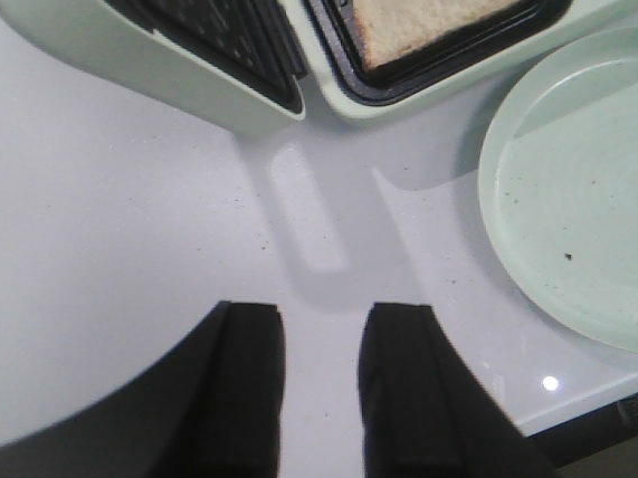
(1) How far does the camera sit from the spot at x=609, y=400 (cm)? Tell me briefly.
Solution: Roughly 31.6 centimetres.
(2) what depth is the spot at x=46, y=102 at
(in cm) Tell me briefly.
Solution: Around 42.7 centimetres.
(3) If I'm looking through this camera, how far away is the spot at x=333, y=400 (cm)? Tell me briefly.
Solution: Approximately 35.1 centimetres.
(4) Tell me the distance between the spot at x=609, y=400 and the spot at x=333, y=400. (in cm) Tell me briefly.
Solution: Roughly 16.0 centimetres in a straight line.
